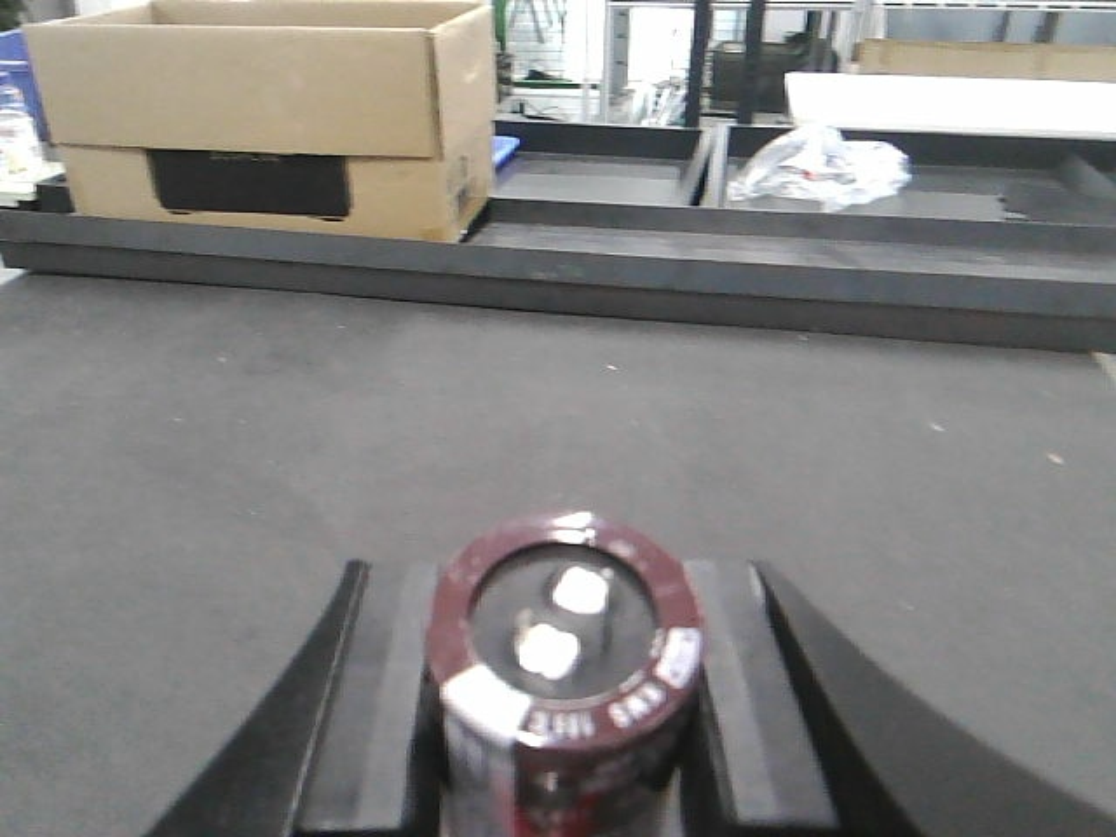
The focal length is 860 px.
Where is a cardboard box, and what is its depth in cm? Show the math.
Pixel: (264, 108)
Opposite edges: (46, 121), (492, 121)
Size in pixels = 492 − 46 = 446 px
Physical size ≈ 51.0 cm
Depth = focal length × physical size / size in pixels = 860 × 51.0 / 446 = 98.3 cm
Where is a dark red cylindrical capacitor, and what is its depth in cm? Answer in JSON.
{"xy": [562, 651], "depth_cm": 9.3}
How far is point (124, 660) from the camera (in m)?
0.547
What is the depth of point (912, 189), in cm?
161.0
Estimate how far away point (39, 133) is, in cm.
145.5
